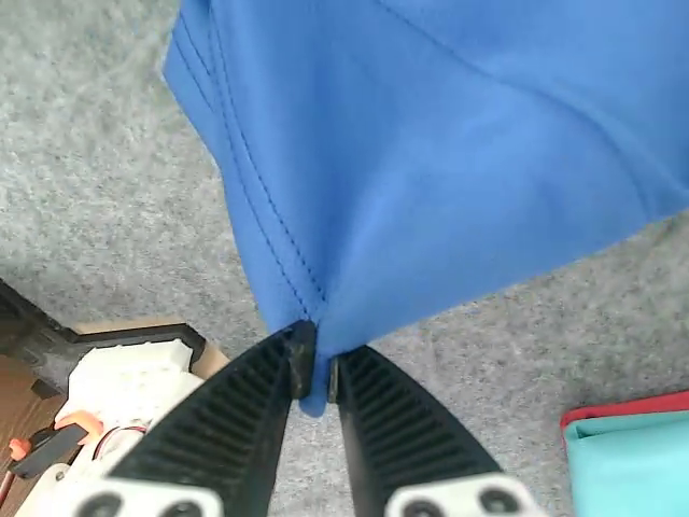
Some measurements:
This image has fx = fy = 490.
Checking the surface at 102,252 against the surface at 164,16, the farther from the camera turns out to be the surface at 102,252.
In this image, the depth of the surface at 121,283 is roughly 22.8 centimeters.
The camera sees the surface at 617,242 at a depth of 19.0 centimeters.
